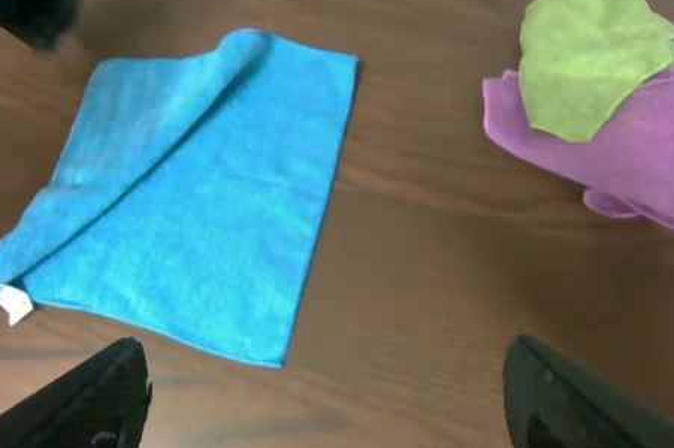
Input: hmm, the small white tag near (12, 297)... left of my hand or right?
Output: left
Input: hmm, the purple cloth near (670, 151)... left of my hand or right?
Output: right
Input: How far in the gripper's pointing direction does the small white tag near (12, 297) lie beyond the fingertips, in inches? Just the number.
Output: 9.4
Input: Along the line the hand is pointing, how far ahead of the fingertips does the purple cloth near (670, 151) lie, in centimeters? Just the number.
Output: 28.6
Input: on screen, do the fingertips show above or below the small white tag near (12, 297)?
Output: below
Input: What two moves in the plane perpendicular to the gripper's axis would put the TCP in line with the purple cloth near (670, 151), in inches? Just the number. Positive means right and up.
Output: 10.7, -2.1
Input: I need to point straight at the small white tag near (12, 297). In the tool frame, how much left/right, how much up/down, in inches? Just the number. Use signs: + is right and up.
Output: -9.6, -6.3
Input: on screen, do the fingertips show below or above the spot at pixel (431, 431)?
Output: above
